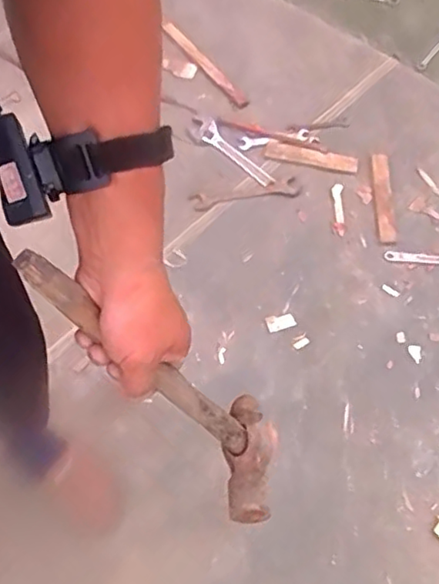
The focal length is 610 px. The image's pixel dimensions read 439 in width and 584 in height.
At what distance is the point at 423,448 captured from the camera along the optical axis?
1088 mm

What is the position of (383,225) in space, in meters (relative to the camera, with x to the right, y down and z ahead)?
(0.365, -0.146, 1.368)

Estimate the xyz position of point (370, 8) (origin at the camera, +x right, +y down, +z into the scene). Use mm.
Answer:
(429, -803, 1779)

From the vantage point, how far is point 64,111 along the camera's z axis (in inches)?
15.26

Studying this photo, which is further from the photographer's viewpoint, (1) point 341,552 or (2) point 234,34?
(2) point 234,34

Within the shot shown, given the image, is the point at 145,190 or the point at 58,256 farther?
the point at 58,256

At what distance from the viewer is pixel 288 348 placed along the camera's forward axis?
1210 mm

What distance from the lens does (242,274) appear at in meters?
1.307

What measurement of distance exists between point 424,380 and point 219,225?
548 mm

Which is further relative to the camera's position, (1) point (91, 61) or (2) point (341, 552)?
(2) point (341, 552)

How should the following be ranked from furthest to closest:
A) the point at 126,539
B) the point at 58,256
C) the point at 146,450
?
the point at 58,256 → the point at 146,450 → the point at 126,539

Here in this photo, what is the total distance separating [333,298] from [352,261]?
0.348ft

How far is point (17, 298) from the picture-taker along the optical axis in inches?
27.66

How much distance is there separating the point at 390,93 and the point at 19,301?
4.040 feet

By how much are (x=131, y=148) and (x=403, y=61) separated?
1480 mm

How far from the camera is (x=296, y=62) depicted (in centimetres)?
161.8

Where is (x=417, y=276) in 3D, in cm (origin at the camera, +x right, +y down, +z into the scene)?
(41.7, -3.2, 129.2)

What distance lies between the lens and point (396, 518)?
3.373ft

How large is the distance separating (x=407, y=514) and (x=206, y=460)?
35.9cm

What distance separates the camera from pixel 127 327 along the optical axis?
42.8cm

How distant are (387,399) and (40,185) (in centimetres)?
88.8

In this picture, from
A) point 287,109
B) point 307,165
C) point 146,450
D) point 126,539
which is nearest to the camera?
point 126,539

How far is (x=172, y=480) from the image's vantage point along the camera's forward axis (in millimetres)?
1058
